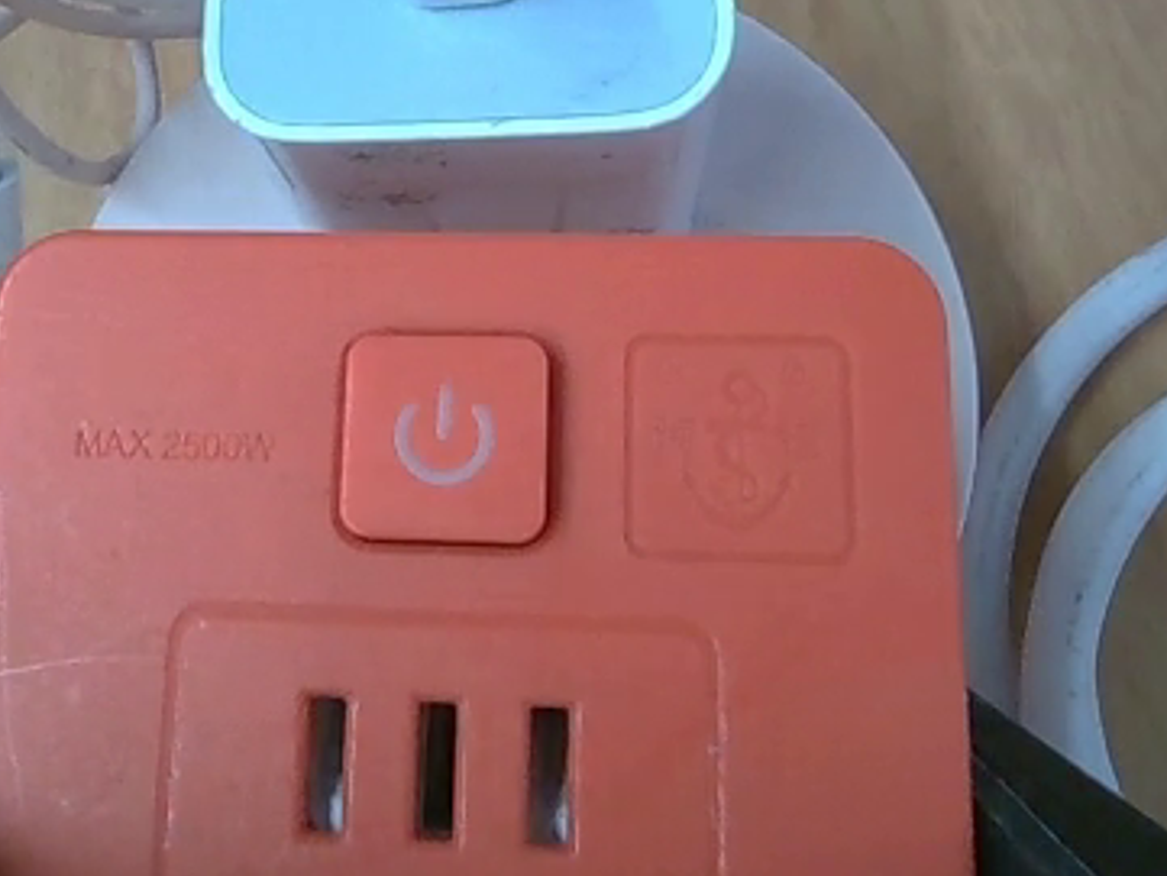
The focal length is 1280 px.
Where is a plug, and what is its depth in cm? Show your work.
Location: (486, 43)
Edge pixels: (205, 23), (732, 29)
Apparent size = √((732 − 205)² + (29 − 23)²) = 527 px
True size ≈ 4.2 cm
Depth = focal length × true size / apparent size = 1280 × 4.2 / 527 = 10.2 cm
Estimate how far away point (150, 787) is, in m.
0.071
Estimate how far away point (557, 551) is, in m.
0.073
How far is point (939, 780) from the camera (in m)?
0.068
